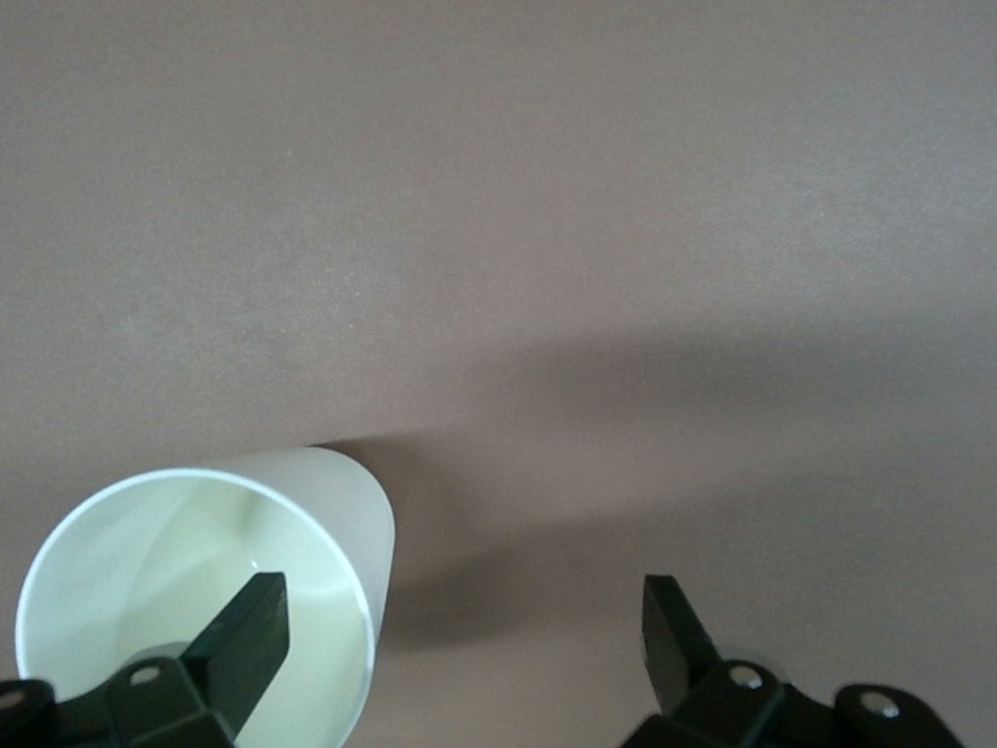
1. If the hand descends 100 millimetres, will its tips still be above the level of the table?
no
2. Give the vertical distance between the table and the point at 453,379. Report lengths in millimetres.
about 0 millimetres
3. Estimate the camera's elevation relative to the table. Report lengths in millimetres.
about 207 millimetres
